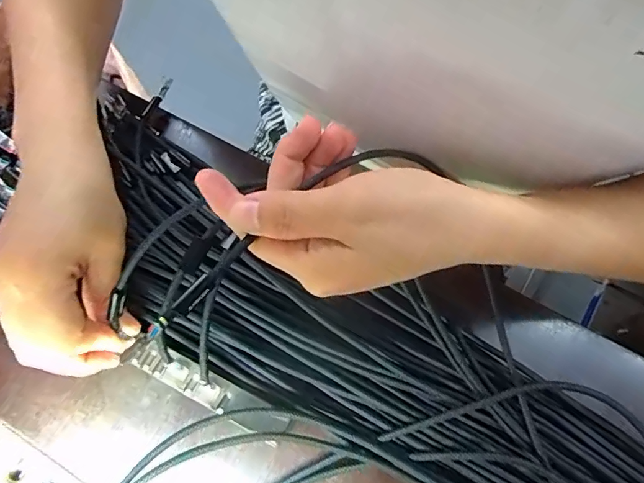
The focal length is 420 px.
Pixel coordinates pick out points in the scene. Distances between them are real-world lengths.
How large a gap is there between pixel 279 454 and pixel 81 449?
11.7 cm

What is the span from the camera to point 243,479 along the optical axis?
9.71 inches

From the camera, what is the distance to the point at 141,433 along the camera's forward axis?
0.254 meters

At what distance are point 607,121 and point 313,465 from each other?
0.232 meters

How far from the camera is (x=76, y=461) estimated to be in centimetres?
24.9

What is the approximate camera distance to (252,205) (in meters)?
0.183

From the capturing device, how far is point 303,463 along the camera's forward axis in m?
0.246

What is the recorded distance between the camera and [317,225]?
173mm

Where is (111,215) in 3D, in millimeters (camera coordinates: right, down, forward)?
(-119, -15, 240)

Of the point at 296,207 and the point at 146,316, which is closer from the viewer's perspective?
the point at 296,207

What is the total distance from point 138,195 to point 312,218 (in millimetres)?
162

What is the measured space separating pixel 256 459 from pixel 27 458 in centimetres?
13.7

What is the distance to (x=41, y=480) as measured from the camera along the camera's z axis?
0.813 ft

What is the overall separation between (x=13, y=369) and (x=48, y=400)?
0.102 feet

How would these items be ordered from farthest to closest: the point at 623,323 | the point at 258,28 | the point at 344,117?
1. the point at 623,323
2. the point at 344,117
3. the point at 258,28

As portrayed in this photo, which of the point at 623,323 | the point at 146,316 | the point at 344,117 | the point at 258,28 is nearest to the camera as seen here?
the point at 258,28

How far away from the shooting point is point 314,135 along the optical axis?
0.663 ft

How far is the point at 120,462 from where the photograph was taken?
249 mm

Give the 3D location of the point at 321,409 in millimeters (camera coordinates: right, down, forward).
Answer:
(0, 99, 251)

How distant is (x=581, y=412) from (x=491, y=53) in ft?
0.658

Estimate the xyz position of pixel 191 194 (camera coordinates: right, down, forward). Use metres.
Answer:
(-0.096, -0.034, 0.311)

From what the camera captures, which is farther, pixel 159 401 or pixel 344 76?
pixel 159 401

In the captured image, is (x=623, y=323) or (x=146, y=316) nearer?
(x=146, y=316)
